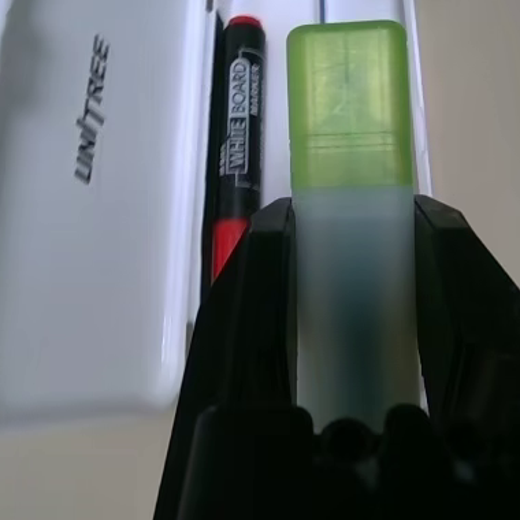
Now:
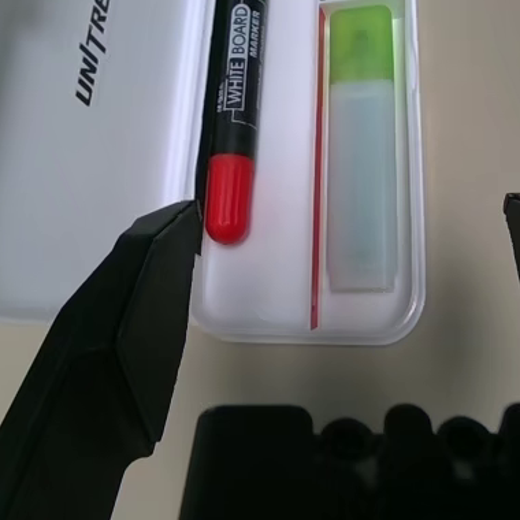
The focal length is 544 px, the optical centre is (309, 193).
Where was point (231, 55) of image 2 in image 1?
[232, 114]
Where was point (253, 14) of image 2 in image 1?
[252, 69]
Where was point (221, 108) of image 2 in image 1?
[223, 172]
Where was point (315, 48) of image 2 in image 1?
hidden
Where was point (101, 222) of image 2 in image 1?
[107, 304]
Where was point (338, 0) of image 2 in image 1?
hidden
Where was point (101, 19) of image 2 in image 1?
[98, 90]
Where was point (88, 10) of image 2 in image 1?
[84, 82]
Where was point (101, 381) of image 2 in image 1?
on the gripper
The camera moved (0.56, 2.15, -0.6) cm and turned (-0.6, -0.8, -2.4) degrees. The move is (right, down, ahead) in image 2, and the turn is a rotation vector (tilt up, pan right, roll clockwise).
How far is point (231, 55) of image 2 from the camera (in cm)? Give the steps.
In image 1: (232, 114)
Lens distortion: small
With the camera's turn undone = (232, 114) rotated by (0.6, 0.8, 2.4) degrees = (243, 105)
Parallax in y = 105 - 55 = 50 px
Pixels from centre = 105 - 193 = -88 px
Depth = (focal length * move down - pixels from centre * move ahead) / parallax = (544 * 2.15 - (-88) * (-0.6)) / 50 = (1169.6 - 52.8) / 50 = 1116.8 / 50 = 22.3 cm
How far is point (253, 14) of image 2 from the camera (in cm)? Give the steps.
In image 1: (252, 69)
Lens distortion: small
With the camera's turn undone = (252, 69) rotated by (0.6, 0.8, 2.4) degrees = (265, 61)
Parallax in y = 61 - 14 = 47 px
Pixels from centre = 61 - 193 = -132 px
Depth = (focal length * move down - pixels from centre * move ahead) / parallax = (544 * 2.15 - (-132) * (-0.6)) / 47 = (1169.6 - 79.2) / 47 = 1090.4 / 47 = 23.2 cm
